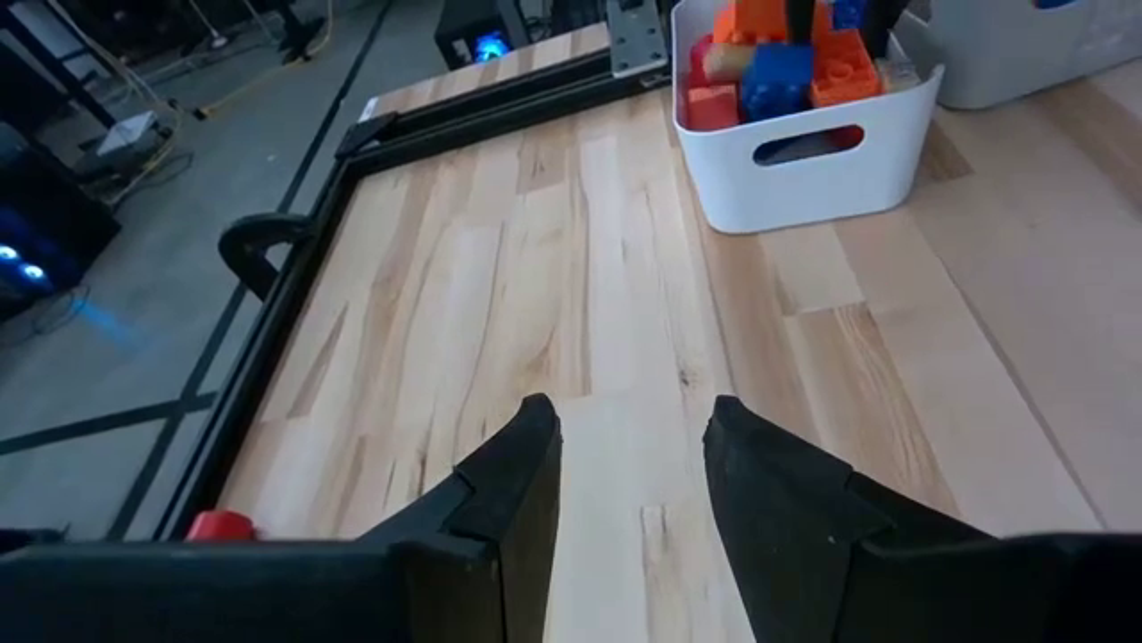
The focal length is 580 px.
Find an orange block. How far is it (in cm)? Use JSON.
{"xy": [846, 79], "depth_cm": 30.6}
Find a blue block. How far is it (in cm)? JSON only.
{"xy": [778, 74], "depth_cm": 31.8}
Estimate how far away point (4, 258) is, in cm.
265.1
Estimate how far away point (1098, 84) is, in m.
0.358
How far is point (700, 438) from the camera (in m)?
0.289
